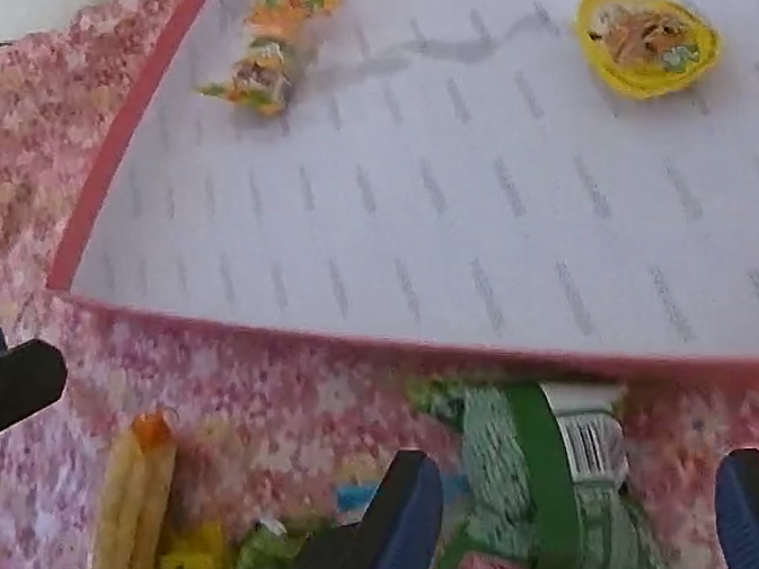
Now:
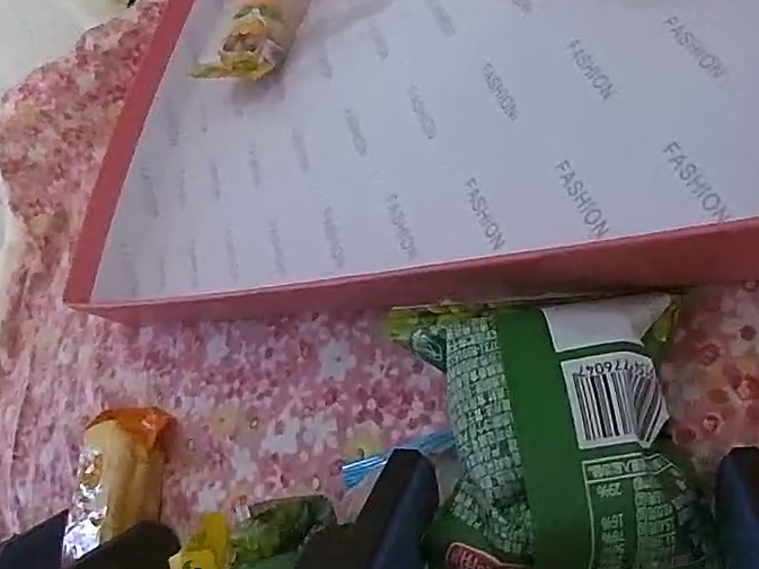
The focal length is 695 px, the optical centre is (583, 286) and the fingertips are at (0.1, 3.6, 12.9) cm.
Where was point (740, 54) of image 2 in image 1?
[718, 202]
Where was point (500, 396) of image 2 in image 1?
[511, 440]
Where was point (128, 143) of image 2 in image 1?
[121, 139]
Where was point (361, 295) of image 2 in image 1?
[365, 349]
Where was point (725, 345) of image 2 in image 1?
[679, 431]
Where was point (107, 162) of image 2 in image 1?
[98, 154]
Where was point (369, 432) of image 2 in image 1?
[365, 463]
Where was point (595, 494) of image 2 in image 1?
[584, 514]
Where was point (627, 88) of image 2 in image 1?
[621, 211]
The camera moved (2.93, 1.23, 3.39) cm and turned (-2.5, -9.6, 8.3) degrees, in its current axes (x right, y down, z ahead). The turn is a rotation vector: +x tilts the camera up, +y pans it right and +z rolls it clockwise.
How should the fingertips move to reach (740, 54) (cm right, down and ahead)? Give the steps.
In image 1: (718, 202)
Lens distortion: large, but it has little effect on this depth
Without the rotation = (718, 202) rotated by (2.5, 9.6, -8.3) degrees = (828, 138)
Disparity in x = 828 − 740 = 88 px
Pixels from centre = 828 − 583 = 245 px
Depth = (focal length × move right − pixels from centre × move ahead) ÷ disparity = (695 × 2.93 − 245 × 3.39) ÷ 88 = (2036.35 − 830.55) ÷ 88 = 1205.8 ÷ 88 = 13.7 cm
Right of the camera ≈ 3.3 cm
Down from the camera ≈ -4.9 cm
Offset = (right, down, depth) − fingertips = (3.3, -4.9, 13.7) − (0.1, 3.6, 12.9) = (3.2, -8.5, 0.8) cm
Between the fingers? no
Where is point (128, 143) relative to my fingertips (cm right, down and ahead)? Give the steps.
In image 1: (121, 139)
Lens distortion: large, but it has little effect on this depth
Without the rotation = (121, 139) rotated by (2.5, 9.6, -8.3) degrees = (254, 177)
Disparity in x = 254 − 128 = 126 px
Pixels from centre = 254 − 583 = -329 px
Depth = (focal length × move right − pixels from centre × move ahead) ÷ disparity = (695 × 2.93 − (-329) × 3.39) ÷ 126 = (2036.35 − (-1115.31)) ÷ 126 = 3151.66 ÷ 126 = 25.0 cm
Right of the camera ≈ -19.7 cm
Down from the camera ≈ -6.3 cm
Offset = (right, down, depth) − fingertips = (-19.7, -6.3, 25.0) − (0.1, 3.6, 12.9) = (-19.8, -9.9, 12.1) cm
Between the fingers? no
